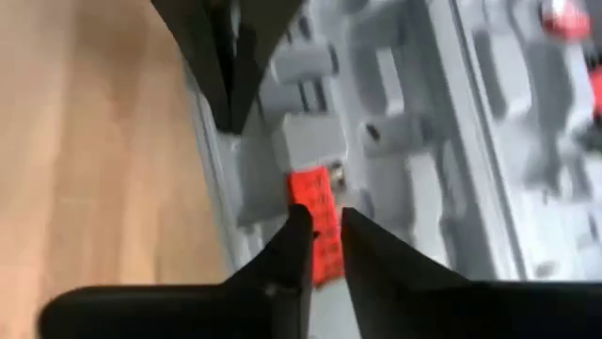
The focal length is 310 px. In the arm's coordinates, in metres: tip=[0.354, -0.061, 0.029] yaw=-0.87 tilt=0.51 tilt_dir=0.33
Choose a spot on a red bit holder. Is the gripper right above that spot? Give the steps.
Red bit holder: pixel (308, 183)
Where the gripper would land: (304, 217)
Error right in the picture ≈ 0.000 m
Error up in the picture ≈ 0.017 m
Picture right, in the arm's axes = (cos(yaw), sin(yaw)) = (cos(-0.87), sin(-0.87)) = (0.645, -0.764)
Picture up, in the arm's axes = (-sin(yaw), cos(yaw)) = (0.764, 0.645)
Move = error right × picture right + error up × picture up = 0.000 × (0.645, -0.764) + 0.017 × (0.764, 0.645) = (0.013, 0.011) m
New position = tip + move = (0.354, -0.061) + (0.013, 0.011) = (0.367, -0.050) m
Length of the move = √(0.013² + 0.011²) = 0.017 m
Lined up (within 0.02 m)? 0.017 < 0.02, so yes
